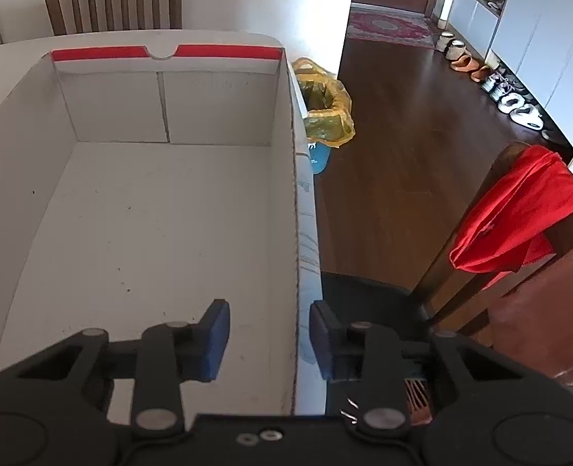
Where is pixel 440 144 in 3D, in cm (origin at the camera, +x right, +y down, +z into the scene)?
(70.3, -39.5, 163.5)

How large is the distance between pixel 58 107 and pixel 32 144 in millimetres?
52

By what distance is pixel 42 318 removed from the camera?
9.29 inches

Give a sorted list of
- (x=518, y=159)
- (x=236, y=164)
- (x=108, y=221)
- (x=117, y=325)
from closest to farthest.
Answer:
(x=117, y=325) < (x=108, y=221) < (x=236, y=164) < (x=518, y=159)

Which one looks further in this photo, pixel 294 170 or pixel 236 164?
pixel 236 164

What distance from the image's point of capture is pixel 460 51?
7.056ft

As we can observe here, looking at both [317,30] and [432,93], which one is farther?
[432,93]

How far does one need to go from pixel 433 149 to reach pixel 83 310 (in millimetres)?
1624

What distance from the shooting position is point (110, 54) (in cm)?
27.2

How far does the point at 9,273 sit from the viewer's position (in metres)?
0.24

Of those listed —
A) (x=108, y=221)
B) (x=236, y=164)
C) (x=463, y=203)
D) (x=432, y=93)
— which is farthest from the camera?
(x=432, y=93)

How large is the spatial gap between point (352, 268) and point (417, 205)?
0.40 metres

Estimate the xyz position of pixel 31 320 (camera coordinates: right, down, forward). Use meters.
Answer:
(-0.184, 0.066, 0.233)

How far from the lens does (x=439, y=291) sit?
2.092 feet

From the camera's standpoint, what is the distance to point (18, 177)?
0.25 metres

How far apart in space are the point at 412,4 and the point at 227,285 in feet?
10.16

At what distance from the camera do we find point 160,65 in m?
0.28

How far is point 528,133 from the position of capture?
1.80 meters

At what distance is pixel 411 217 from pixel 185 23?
1040mm

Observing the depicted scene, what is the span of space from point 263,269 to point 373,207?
1.12 m

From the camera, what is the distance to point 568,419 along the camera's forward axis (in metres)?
0.05

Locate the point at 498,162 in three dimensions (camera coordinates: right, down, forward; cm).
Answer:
(27.0, -8.6, 43.5)

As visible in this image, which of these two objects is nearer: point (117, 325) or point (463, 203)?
point (117, 325)
